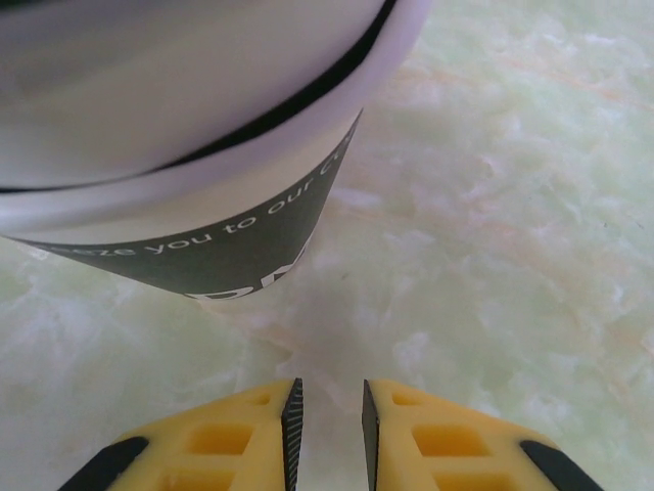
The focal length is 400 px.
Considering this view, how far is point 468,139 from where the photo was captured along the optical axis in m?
0.169

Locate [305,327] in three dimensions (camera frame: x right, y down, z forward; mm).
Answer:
(-8, 29, 140)

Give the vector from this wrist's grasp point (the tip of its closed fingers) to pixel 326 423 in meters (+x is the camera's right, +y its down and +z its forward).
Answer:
(-0.001, 0.029, 0.036)

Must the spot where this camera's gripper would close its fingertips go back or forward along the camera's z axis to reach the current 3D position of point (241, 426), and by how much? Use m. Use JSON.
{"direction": "back", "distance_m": 0.027}

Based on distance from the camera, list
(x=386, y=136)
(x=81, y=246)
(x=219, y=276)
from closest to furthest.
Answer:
(x=81, y=246) → (x=219, y=276) → (x=386, y=136)

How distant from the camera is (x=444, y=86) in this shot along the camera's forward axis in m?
0.176

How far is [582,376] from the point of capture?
0.465 feet

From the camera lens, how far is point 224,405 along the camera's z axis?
74 millimetres

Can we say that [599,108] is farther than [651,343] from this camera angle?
Yes

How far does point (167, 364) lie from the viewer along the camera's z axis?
133 millimetres

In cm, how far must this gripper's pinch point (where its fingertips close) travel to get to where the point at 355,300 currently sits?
5.1

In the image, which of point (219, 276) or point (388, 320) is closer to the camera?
point (219, 276)

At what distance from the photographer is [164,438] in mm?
62

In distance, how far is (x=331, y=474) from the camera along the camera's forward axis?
127 millimetres

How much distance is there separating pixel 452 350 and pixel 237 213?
0.353 feet

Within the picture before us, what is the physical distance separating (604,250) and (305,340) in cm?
12.3

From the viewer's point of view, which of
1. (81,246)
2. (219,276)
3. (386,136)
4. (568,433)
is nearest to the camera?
(81,246)

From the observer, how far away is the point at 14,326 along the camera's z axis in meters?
0.133

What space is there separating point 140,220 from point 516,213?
0.147 metres

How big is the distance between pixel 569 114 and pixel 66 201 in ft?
0.647

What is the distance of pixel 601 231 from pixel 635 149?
0.045 meters

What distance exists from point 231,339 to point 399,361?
0.191 feet

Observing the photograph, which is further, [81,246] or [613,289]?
[613,289]

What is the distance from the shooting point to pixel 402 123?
16.9 centimetres

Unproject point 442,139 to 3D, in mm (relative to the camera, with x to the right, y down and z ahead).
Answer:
(49, -44, 168)

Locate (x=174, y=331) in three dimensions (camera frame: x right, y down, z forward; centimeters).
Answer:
(-5.2, 3.0, 13.7)

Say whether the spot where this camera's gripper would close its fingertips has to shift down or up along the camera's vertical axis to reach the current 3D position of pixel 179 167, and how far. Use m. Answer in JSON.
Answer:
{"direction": "up", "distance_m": 0.039}
